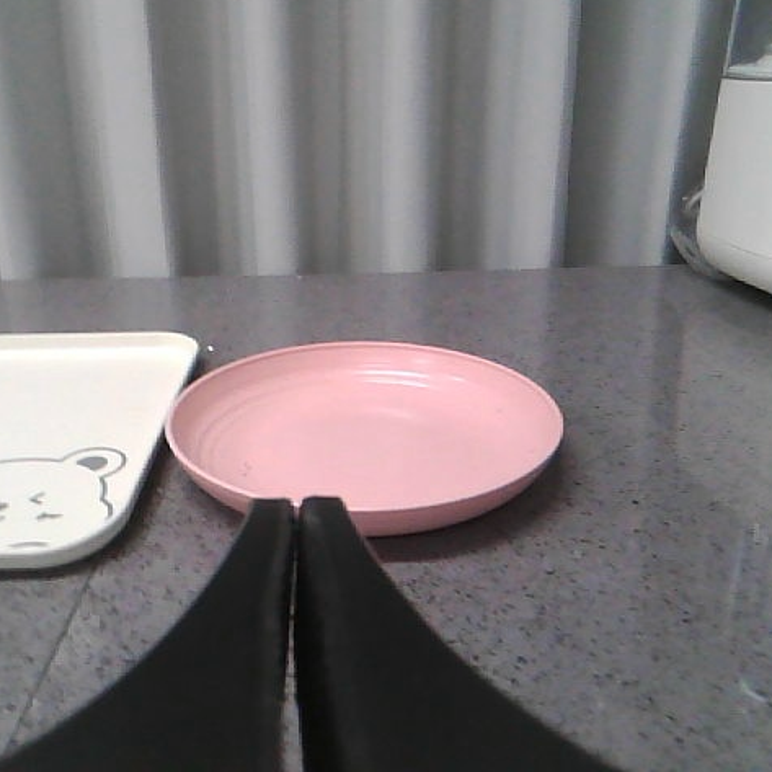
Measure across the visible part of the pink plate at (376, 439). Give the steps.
True span ≈ 18.2 cm
Endpoints: (168, 439), (559, 439)
Apparent span = 559 − 168 = 391 px
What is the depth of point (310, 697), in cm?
9.2
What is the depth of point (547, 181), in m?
0.745
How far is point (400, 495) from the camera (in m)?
0.373
